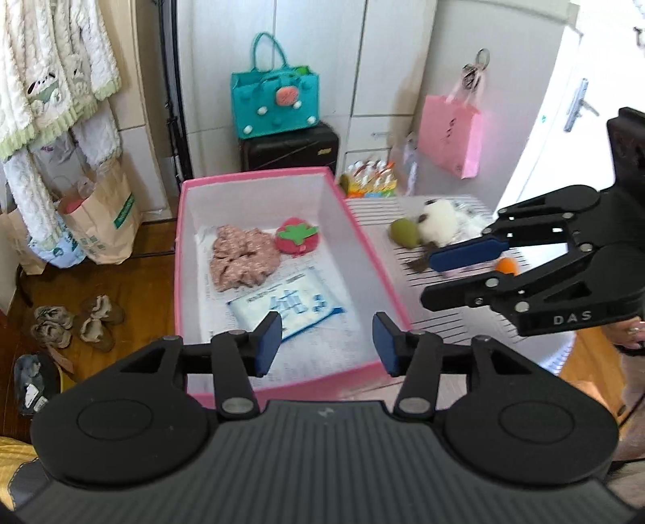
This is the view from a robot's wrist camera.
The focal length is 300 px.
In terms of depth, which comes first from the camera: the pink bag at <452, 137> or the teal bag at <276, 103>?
teal bag
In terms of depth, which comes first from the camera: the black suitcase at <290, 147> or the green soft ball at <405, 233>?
green soft ball
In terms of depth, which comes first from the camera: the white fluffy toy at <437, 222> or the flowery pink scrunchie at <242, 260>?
flowery pink scrunchie
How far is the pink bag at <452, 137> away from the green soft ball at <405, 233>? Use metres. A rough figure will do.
0.78
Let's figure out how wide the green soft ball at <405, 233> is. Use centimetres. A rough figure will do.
5
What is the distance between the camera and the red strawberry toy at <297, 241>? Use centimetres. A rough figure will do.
42
